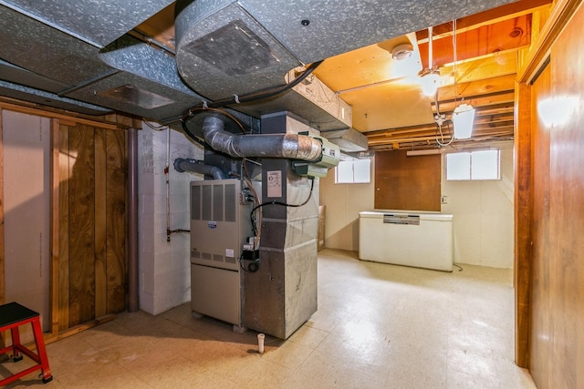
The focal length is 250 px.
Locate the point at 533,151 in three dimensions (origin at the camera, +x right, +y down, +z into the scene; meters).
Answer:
(1.74, -0.31, 1.84)

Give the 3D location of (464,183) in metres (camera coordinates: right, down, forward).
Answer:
(3.21, -0.20, 4.75)

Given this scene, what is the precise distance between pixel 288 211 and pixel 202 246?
3.41ft

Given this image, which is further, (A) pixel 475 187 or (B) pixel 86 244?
(A) pixel 475 187

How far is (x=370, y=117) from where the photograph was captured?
10.4 ft

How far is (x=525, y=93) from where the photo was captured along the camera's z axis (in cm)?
191

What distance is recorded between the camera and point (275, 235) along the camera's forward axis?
2.30 meters

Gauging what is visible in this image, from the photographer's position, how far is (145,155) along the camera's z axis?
285cm

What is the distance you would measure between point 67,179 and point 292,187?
2.16 metres

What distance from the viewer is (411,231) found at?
4551mm

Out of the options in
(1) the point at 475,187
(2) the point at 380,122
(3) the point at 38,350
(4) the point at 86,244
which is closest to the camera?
(3) the point at 38,350

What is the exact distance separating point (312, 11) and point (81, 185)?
8.96 ft

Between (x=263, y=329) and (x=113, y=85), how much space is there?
2.28 metres

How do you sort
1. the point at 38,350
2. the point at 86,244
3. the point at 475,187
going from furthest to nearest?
the point at 475,187, the point at 86,244, the point at 38,350

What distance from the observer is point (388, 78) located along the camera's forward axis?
2076 mm

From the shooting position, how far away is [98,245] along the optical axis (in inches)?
104

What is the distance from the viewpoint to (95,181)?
2633mm

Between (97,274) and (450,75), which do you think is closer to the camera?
(450,75)

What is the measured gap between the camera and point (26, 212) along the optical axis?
222 cm

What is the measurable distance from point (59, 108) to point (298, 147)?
95.4 inches

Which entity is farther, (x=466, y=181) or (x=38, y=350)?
(x=466, y=181)

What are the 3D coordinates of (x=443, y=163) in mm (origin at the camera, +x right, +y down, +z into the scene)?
(2926, -598, 4898)

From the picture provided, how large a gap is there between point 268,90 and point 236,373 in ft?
6.73
